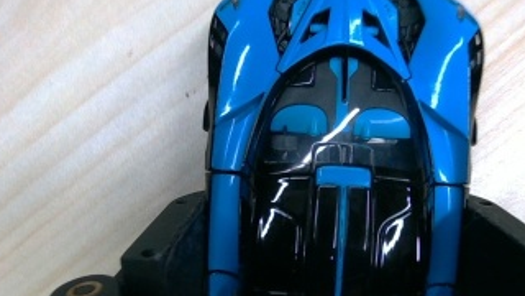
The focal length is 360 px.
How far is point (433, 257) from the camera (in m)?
0.079
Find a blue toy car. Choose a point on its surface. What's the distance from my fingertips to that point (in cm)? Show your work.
Where the fingertips would meet: at (327, 214), depth ≈ 11.4 cm
Blue toy car: at (343, 71), depth ≈ 8.0 cm
Ahead = object depth − fingertip depth = 8.0 − 11.4 = -3.4 cm
Right of the fingertips ≈ 0.1 cm
Down from the fingertips ≈ -3.4 cm
Total distance = √(ahead² + right² + down²) = √((-3.4)² + 0.1² + (-3.4)²) = 4.8 cm
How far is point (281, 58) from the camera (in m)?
0.080
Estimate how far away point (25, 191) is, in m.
0.116
